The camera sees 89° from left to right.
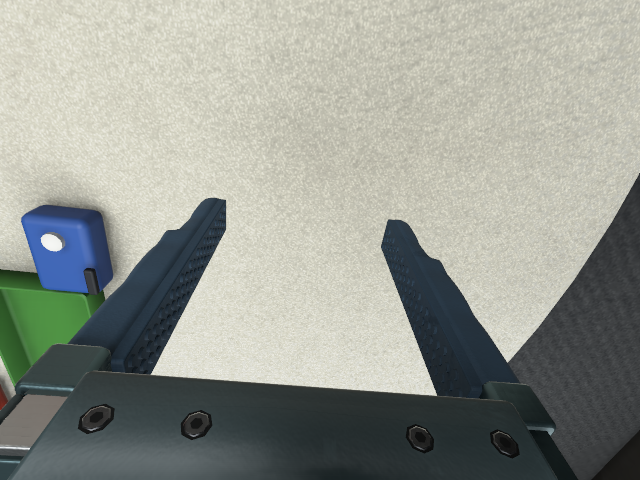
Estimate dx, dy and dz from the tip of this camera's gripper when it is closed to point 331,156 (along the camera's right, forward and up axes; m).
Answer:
(0.016, 0.102, 0.061)

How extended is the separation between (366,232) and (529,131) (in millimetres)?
155

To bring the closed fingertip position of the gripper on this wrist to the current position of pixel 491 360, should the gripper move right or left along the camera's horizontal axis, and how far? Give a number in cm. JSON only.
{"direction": "right", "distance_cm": 5.3}

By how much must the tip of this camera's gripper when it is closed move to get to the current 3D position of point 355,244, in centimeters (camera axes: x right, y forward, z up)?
(4.0, 14.1, -1.2)

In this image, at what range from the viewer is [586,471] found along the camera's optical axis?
1879 mm

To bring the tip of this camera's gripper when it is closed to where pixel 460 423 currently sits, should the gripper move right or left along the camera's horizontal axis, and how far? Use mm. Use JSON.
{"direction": "right", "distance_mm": 32}

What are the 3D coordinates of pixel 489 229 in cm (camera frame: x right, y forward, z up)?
(15.8, 30.5, 1.0)

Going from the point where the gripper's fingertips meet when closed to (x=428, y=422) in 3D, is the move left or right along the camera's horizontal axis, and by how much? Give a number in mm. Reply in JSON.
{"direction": "right", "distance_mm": 26}

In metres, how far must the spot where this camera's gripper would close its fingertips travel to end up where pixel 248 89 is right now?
0.138

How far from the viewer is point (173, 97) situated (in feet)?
0.807

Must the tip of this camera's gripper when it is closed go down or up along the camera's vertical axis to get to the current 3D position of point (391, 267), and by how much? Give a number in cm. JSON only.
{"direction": "down", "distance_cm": 2.1}

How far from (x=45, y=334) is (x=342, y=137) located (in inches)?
14.78

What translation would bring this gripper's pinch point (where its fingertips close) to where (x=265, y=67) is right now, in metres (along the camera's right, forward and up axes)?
(-0.033, 0.070, 0.117)

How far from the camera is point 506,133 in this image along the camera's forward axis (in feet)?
0.867

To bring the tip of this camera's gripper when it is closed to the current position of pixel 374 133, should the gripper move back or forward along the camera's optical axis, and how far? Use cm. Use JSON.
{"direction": "forward", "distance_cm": 9.4}

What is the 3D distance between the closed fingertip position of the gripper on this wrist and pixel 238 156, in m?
0.131

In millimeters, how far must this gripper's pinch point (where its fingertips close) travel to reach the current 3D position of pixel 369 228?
144

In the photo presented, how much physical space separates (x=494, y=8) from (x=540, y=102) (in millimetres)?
79

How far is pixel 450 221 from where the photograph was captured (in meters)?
0.300

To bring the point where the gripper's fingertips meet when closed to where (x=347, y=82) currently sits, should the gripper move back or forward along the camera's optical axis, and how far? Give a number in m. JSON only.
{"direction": "forward", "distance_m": 0.076}
